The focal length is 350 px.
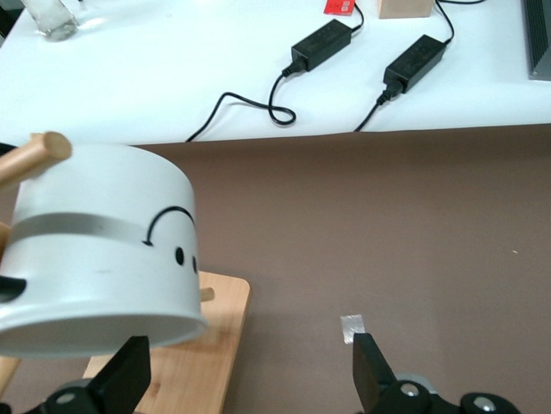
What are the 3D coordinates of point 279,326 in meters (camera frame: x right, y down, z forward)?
(0.004, 0.138, 0.395)

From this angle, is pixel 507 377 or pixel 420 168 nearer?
pixel 507 377

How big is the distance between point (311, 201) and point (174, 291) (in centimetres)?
33.7

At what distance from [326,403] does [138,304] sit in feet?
0.960

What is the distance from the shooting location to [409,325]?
38.2cm

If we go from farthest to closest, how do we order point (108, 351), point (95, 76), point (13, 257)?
1. point (95, 76)
2. point (108, 351)
3. point (13, 257)

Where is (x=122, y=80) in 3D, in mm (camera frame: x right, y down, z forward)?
(-284, -234, 638)

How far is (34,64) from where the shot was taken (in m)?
0.688

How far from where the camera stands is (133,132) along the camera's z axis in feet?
1.883

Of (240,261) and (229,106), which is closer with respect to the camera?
(240,261)

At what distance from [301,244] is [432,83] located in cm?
35.7

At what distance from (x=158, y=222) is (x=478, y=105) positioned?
55.4 cm

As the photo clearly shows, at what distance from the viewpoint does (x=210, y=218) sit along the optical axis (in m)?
0.474

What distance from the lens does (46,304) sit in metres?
0.124

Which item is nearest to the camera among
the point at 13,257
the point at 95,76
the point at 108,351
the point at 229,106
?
the point at 13,257

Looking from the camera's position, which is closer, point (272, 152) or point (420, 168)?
point (420, 168)

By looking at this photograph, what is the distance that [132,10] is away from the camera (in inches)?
29.31

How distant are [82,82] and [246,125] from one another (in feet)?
1.127

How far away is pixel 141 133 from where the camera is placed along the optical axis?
1.871 feet

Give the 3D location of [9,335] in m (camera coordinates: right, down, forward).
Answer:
(-0.110, 0.053, 0.140)

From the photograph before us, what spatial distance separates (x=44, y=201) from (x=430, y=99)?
0.557 meters

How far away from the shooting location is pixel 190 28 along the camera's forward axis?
69.3 centimetres

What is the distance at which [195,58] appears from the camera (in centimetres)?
64.7
